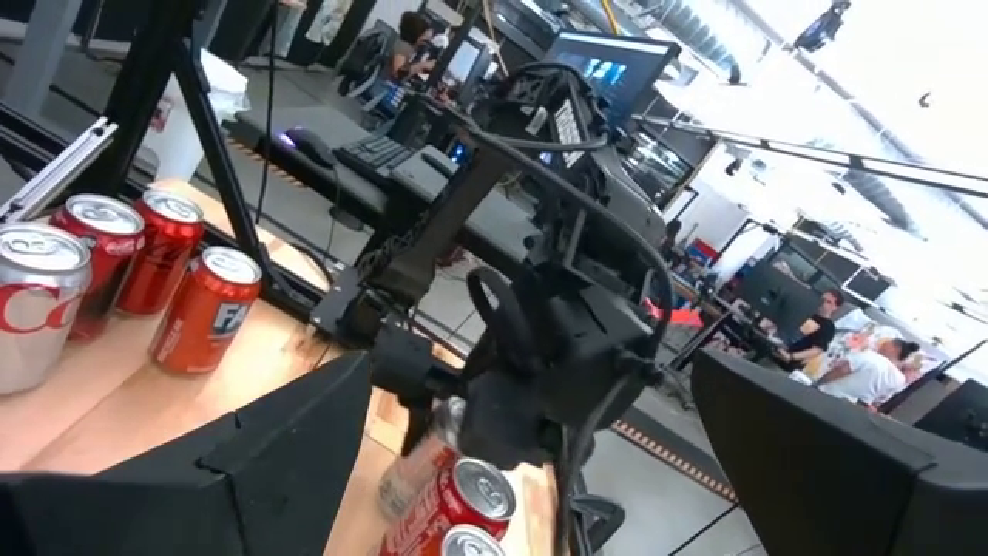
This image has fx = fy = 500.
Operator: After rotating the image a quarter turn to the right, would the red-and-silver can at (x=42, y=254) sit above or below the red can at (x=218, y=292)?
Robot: Above
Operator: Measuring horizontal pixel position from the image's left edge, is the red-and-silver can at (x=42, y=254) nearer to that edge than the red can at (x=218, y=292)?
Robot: Yes
